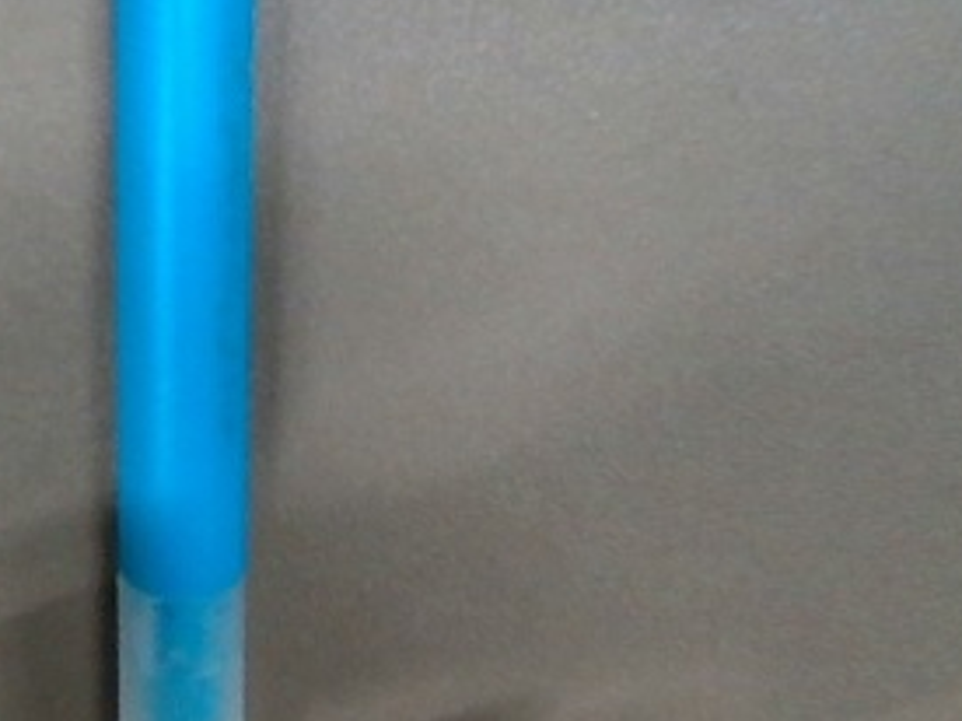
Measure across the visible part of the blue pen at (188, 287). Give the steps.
Real span ≈ 1.5 cm
Endpoints: (117, 287), (250, 287)
Span in the image = 250 - 117 = 133 px
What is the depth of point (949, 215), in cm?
16.3
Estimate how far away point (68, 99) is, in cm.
15.6
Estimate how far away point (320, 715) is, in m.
0.17
